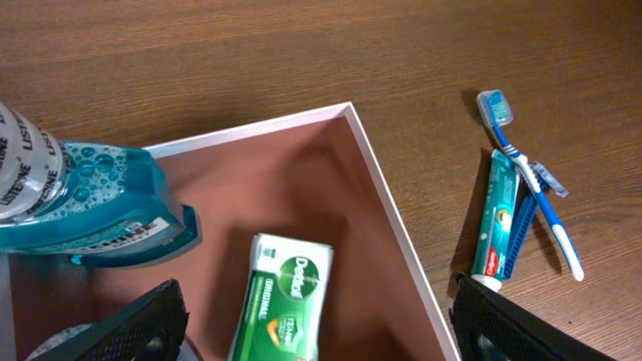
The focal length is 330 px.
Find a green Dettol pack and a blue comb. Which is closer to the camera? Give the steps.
Green Dettol pack: at (286, 300), depth ~ 21.6 cm
Blue comb: at (517, 241), depth ~ 28.2 cm
Depths: 21.6 < 28.2
Answer: green Dettol pack
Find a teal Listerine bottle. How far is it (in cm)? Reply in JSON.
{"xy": [90, 205], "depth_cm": 11.8}
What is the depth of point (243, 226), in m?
0.258
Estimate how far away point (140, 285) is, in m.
0.231
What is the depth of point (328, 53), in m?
0.331
